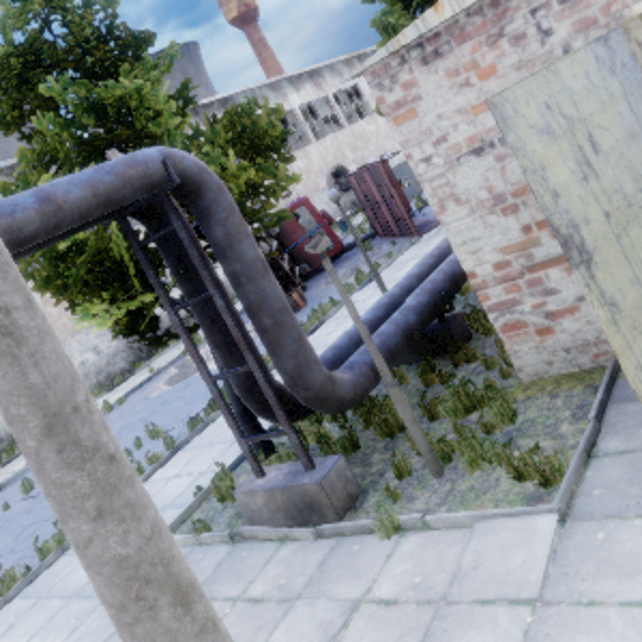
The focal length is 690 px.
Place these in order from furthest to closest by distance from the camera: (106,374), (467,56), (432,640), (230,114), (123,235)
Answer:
(106,374) > (230,114) > (123,235) > (467,56) > (432,640)

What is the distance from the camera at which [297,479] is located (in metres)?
9.65

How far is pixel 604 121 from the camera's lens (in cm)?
650

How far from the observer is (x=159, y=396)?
2265cm

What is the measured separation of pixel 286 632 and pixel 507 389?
4081mm

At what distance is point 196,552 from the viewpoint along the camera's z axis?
10847 mm

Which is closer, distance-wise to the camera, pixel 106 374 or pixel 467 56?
pixel 467 56

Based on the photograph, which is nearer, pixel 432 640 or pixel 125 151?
pixel 432 640

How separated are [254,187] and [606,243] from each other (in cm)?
709

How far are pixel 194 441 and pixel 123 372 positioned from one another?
14674 millimetres

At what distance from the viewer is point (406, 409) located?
8.85 m

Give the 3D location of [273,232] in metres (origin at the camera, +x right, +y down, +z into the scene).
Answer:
(-1.92, -3.82, 28.40)

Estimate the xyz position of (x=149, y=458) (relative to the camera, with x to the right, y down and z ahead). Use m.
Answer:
(-3.65, 2.76, 15.71)

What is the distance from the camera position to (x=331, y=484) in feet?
30.8

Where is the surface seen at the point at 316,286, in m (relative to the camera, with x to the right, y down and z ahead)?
(-0.13, -1.51, 26.64)

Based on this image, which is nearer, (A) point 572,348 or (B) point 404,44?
(B) point 404,44

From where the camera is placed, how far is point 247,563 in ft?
31.9

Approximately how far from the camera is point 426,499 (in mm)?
8783

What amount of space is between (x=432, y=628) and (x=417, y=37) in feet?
21.4

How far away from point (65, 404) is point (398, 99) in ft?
22.2

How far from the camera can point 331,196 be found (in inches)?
600

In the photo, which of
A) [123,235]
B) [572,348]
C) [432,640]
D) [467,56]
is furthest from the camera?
[123,235]

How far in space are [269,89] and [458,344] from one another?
32.0 meters
